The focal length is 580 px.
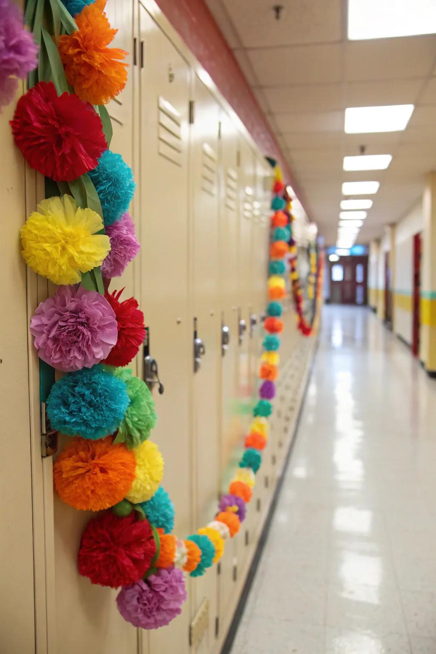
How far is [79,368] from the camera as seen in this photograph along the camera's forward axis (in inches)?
40.8

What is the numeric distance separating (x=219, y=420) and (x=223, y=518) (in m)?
0.42

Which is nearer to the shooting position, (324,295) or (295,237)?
(295,237)

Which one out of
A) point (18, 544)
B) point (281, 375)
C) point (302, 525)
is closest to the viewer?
point (18, 544)

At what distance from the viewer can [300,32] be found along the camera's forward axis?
11.9 ft

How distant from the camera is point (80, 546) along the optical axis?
48.0 inches

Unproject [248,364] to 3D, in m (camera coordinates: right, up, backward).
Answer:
(0.17, -0.21, -3.20)

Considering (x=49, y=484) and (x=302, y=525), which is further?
(x=302, y=525)

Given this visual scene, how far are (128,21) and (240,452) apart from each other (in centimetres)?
209

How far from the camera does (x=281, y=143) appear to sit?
6621mm

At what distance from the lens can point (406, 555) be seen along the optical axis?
3.29 metres

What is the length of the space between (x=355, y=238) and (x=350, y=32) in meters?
18.3

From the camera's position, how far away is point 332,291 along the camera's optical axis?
32.1 meters

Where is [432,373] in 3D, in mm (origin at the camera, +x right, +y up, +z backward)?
(3283, -714, -8820)

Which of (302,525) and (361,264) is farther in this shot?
(361,264)

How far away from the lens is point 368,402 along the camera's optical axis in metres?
7.18

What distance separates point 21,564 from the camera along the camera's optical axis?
98 cm

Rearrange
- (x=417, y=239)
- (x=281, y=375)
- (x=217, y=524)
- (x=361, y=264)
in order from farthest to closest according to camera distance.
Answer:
1. (x=361, y=264)
2. (x=417, y=239)
3. (x=281, y=375)
4. (x=217, y=524)

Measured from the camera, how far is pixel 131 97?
1.45 metres

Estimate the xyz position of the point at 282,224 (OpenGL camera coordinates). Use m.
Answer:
(0.46, 0.73, -4.07)

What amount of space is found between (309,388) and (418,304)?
4527 millimetres

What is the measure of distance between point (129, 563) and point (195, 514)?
0.88m

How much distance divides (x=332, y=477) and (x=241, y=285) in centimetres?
228
